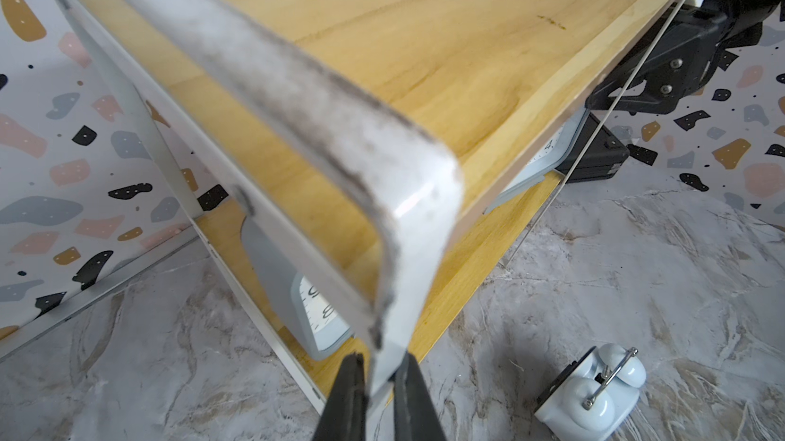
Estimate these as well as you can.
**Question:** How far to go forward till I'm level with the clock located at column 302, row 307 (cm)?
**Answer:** Roughly 5.3cm ahead of the tips.

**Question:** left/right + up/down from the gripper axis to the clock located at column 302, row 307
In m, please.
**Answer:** It's 0.038m to the left and 0.031m down in the gripper's frame.

